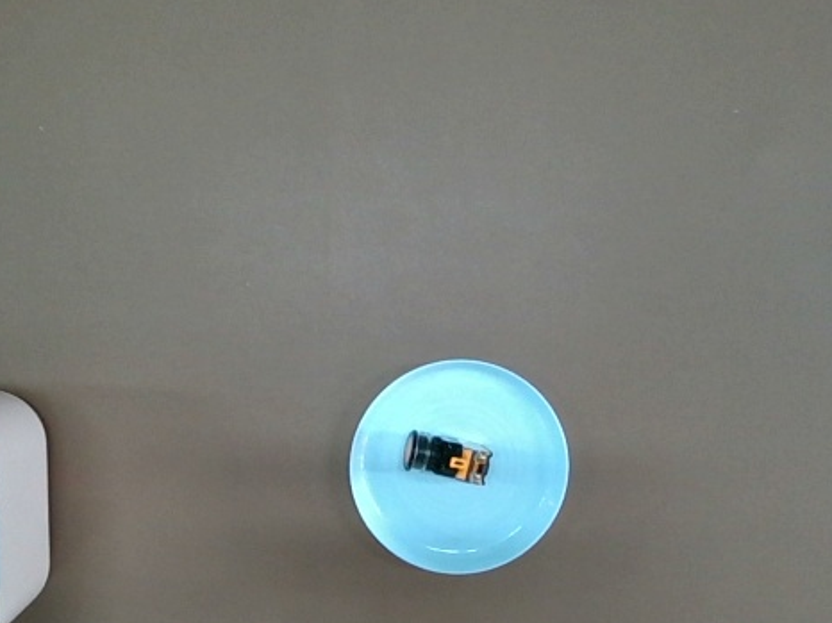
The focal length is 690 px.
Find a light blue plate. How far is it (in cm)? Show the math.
Location: (445, 525)
Endpoints: (362, 418), (555, 515)
Apparent size = √((555 − 362)² + (515 − 418)²) = 216 px
Real size ≈ 18.5 cm
Depth = focal length × real size ÷ apparent size = 690 × 18.5 ÷ 216 = 59.1 cm
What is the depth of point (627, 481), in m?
0.604
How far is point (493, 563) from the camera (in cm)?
60.1
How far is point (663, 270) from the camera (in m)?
0.579
